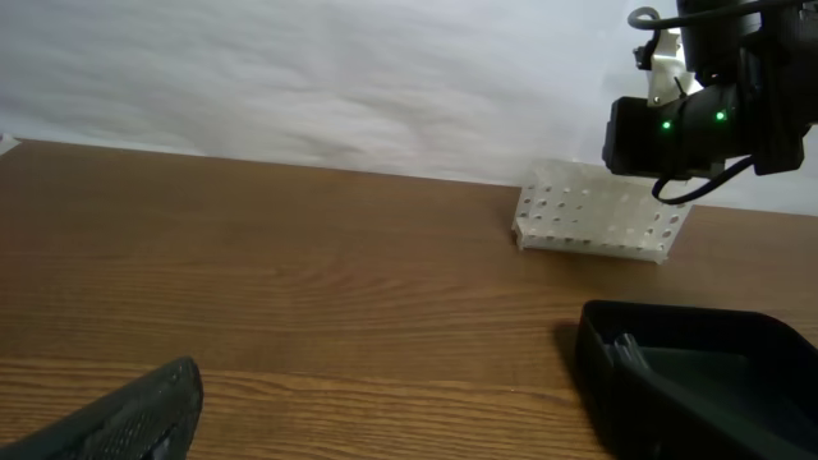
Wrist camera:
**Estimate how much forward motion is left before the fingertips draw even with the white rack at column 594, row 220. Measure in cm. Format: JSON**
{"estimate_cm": 36.0}

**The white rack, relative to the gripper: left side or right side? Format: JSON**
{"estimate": "right"}

